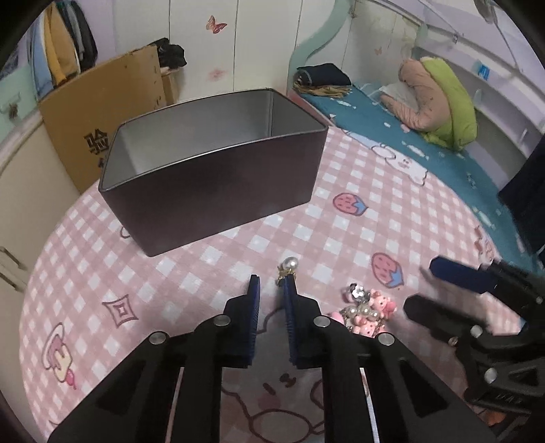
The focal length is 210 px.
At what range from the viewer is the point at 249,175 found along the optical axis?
12.3 cm

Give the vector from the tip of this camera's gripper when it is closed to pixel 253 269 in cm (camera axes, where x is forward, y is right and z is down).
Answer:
(0.8, -1.3, -0.8)

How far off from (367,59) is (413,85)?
0.492 metres

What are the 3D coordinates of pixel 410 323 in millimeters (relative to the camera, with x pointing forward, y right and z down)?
(117, 99, 68)

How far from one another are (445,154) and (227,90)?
147.4 centimetres

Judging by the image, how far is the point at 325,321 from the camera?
0.256 ft

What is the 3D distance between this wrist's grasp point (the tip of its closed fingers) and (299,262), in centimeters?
2.4

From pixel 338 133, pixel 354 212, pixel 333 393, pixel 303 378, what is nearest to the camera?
pixel 333 393

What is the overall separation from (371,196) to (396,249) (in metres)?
0.061

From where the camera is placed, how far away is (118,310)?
109 mm

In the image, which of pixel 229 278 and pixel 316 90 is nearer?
pixel 229 278

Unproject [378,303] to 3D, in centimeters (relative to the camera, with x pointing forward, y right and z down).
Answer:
(12.6, 7.2, 5.1)

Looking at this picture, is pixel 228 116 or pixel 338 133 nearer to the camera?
pixel 228 116

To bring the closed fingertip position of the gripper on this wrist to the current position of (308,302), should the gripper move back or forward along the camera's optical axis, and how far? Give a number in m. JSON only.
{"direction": "back", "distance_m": 0.038}

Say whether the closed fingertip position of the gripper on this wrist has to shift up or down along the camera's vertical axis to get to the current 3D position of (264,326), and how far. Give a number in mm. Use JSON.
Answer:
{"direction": "down", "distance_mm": 24}

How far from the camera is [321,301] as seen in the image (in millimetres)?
128

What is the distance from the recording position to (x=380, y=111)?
1100mm

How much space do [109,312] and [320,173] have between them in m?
0.219

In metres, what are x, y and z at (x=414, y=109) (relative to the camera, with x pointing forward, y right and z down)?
(0.959, 0.898, -0.760)

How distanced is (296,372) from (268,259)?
0.077 metres

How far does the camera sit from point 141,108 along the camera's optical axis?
51.4cm

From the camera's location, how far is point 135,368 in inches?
1.88

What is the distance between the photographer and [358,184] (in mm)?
196

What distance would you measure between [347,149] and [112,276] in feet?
0.897

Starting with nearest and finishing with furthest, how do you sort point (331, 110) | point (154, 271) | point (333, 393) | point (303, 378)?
point (333, 393)
point (303, 378)
point (154, 271)
point (331, 110)

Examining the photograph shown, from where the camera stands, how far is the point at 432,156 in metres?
0.854
